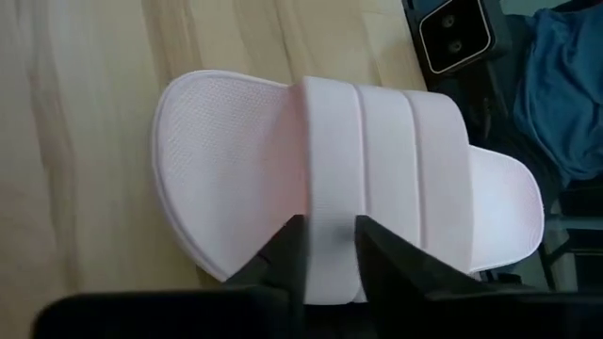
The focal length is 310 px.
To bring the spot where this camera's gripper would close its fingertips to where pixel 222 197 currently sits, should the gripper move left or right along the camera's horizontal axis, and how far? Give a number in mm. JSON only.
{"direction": "left", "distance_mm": 44}

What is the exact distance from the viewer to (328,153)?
122 mm

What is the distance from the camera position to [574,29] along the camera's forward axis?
0.593 m

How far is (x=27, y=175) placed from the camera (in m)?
0.117

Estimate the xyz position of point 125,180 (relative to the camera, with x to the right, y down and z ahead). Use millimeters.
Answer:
(-77, 3, 132)

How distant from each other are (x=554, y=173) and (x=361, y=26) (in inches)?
25.94

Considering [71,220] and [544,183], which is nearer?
[71,220]

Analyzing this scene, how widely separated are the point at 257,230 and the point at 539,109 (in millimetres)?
691

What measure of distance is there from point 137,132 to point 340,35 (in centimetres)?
14.1

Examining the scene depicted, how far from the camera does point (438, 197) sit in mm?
139

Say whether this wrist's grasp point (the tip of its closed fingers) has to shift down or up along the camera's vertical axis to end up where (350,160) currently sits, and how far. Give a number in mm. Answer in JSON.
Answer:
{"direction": "up", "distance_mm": 24}

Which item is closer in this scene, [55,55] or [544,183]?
[55,55]

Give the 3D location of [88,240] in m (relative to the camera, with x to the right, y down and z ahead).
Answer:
(-0.087, 0.027, 0.122)

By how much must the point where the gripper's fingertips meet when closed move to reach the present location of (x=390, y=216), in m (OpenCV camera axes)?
(0.027, 0.000, 0.021)

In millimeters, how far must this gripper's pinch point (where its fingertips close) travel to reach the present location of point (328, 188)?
16

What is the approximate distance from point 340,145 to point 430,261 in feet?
0.211

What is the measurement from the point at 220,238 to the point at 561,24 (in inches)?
31.36

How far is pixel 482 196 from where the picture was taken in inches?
7.53

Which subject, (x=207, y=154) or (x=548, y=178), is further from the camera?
(x=548, y=178)

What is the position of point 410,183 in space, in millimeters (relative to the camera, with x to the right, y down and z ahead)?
(47, 5, 135)

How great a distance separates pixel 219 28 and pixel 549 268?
203.1 cm

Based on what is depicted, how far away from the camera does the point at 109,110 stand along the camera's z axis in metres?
0.134

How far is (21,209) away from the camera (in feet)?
0.374

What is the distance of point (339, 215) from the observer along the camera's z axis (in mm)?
121

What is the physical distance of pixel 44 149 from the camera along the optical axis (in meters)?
0.121
